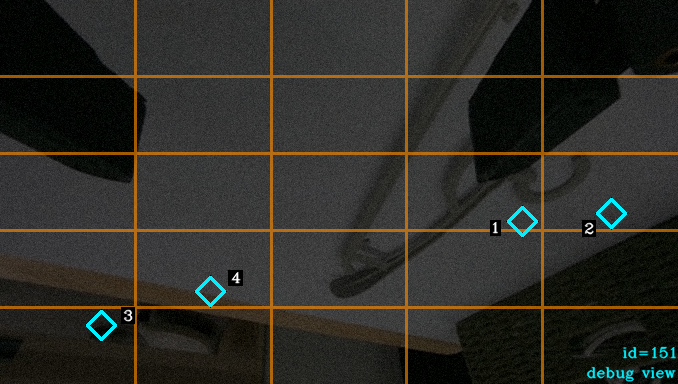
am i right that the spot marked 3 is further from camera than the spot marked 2 yes
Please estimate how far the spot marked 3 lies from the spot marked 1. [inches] 81.0
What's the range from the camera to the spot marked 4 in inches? 16.4
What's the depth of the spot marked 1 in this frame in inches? 14.3
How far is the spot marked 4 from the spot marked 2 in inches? 18.0
